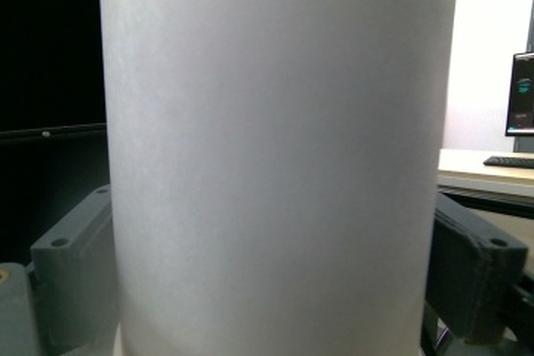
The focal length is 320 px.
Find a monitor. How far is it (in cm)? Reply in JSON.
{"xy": [527, 92], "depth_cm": 136.1}
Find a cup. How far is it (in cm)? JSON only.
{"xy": [275, 178], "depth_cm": 5.1}
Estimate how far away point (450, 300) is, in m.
0.072
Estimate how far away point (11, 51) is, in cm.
95.4
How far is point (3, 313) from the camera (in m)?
0.054
